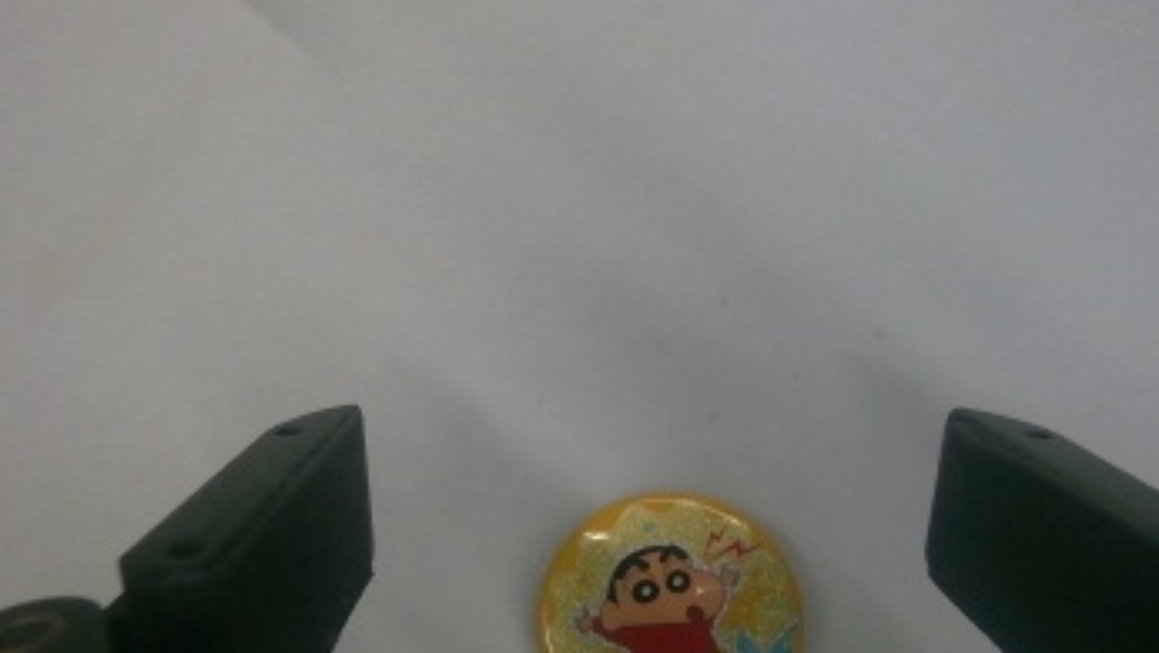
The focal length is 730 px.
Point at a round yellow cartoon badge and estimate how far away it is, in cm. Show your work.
Pixel: (671, 597)
Endpoints: (540, 624), (802, 624)
Apparent span = 802 - 540 = 262 px
Real span ≈ 4.3 cm
Distance from the camera = focal length · real span / apparent span = 730 · 4.3 / 262 = 12.0 cm
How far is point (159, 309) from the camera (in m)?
0.140
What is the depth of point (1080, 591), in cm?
7.0
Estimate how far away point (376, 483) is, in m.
0.133
